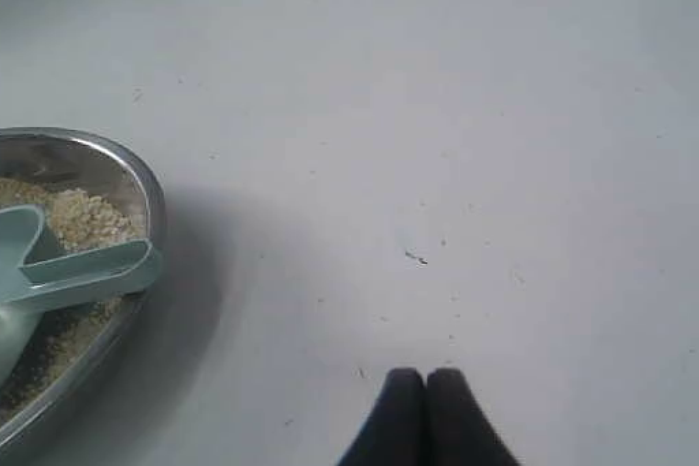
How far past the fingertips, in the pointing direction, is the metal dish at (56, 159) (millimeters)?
About 249 millimeters.

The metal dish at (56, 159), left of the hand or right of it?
Left.

